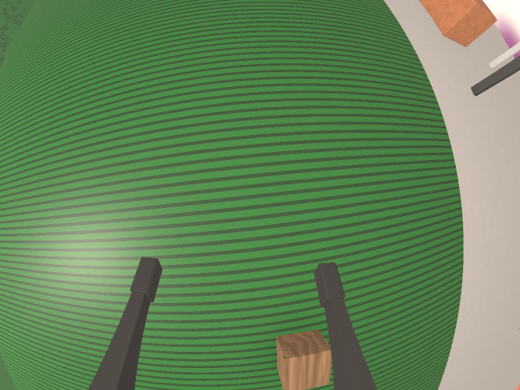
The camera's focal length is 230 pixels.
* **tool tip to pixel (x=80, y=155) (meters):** 0.189
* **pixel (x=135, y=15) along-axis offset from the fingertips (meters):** 0.230
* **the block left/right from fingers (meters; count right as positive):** 0.048
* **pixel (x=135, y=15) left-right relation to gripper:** left
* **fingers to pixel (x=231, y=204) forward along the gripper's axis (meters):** 0.069
